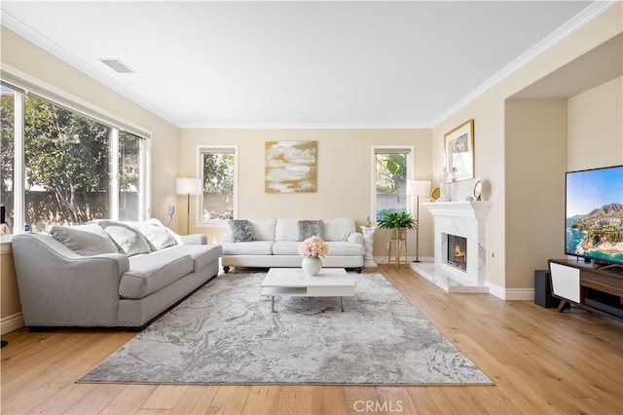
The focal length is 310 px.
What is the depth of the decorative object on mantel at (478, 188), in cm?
407.0
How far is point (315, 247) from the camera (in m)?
3.416
